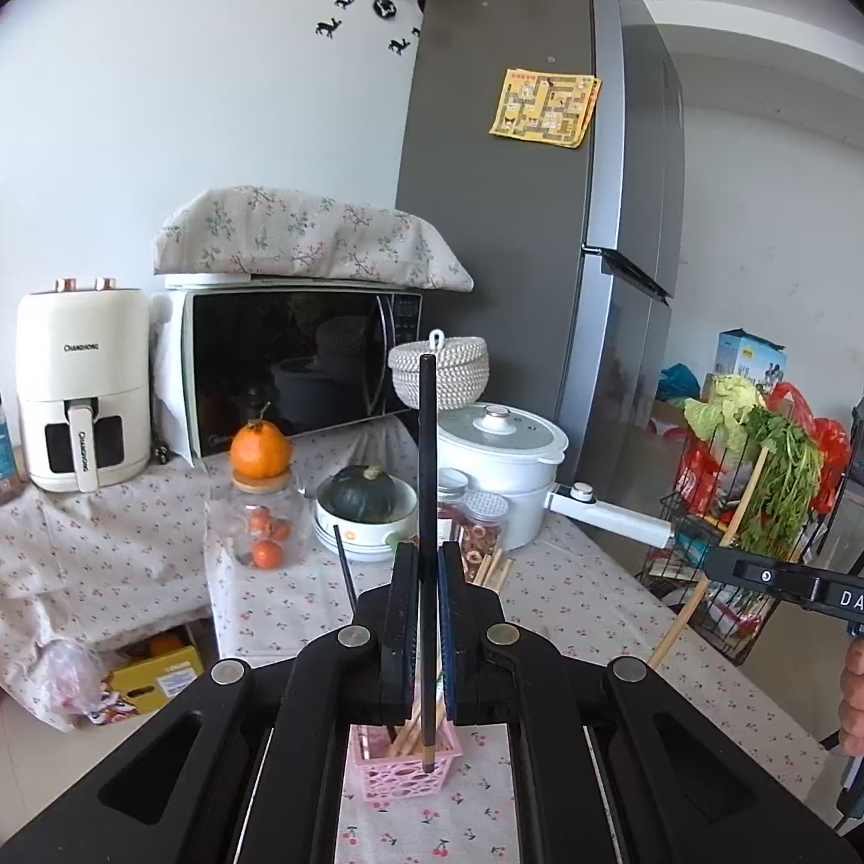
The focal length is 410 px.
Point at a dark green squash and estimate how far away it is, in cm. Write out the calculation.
Pixel: (361, 495)
Opposite edges: (321, 491), (397, 496)
Size in the image = sqrt((397 - 321)^2 + (496 - 491)^2) = 76 px
Actual size ≈ 11.3 cm
Distance = focal length * actual size / size in the image = 410 * 11.3 / 76 = 61.0 cm
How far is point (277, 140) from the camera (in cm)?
69.1
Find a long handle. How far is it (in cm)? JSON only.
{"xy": [687, 612], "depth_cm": 18.7}
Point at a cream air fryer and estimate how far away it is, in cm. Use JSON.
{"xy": [99, 399], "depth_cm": 43.1}
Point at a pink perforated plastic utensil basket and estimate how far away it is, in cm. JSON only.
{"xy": [383, 777], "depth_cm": 23.7}
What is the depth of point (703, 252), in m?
2.299
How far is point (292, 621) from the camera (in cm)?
44.6
